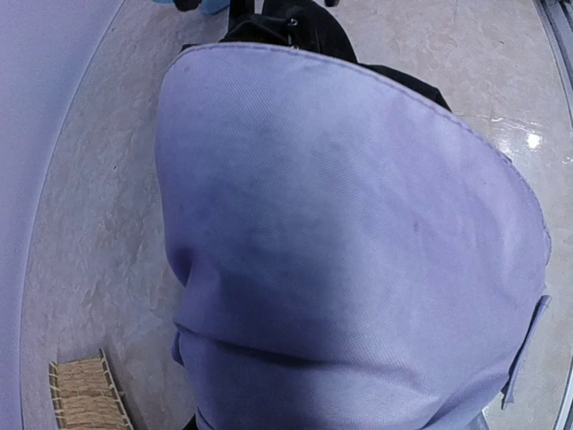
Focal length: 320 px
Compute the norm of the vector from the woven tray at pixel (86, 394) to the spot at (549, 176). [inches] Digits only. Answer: 20.3
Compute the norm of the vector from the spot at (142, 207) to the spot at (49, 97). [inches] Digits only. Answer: 14.3
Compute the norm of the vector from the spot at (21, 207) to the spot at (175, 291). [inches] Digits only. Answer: 15.2
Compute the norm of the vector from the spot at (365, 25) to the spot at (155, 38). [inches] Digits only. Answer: 12.6
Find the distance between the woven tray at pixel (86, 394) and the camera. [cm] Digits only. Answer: 27.4
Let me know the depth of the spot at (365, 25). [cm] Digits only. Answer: 28.8
